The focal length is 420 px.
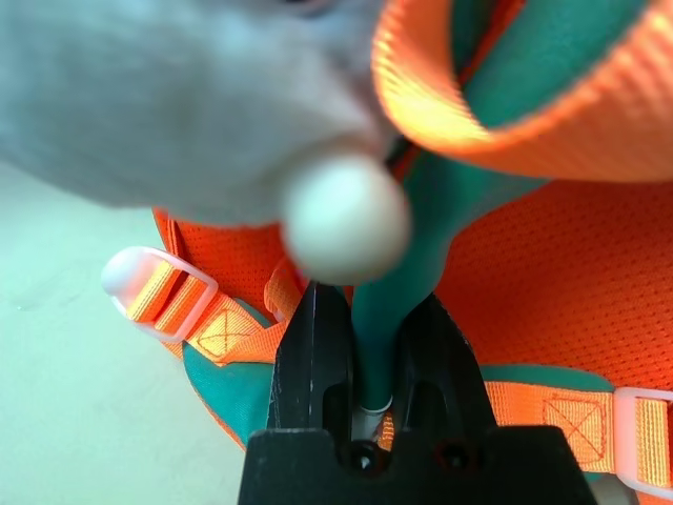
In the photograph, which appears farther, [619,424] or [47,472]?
[47,472]

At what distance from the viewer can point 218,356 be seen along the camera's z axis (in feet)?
0.475

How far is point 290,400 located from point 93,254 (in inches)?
8.22

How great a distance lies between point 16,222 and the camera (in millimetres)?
248

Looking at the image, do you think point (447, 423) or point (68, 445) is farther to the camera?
point (68, 445)

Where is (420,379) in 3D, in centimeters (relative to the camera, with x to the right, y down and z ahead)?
(1.7, 2.4, 7.9)

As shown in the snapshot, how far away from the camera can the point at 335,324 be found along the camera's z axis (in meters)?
0.092

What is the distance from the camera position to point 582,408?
11.9 centimetres

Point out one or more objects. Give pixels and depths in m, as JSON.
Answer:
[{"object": "backpack", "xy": [429, 237], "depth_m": 0.075}]

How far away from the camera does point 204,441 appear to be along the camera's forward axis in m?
0.178

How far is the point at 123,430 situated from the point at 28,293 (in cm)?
9.8

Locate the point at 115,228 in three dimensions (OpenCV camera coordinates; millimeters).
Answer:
(-130, -14, 250)

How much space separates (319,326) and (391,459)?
34 mm

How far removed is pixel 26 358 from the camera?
19.6cm

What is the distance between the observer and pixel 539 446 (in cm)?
6.4

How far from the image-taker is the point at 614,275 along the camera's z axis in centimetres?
10.4

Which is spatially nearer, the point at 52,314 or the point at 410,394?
the point at 410,394

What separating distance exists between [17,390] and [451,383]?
7.93 inches
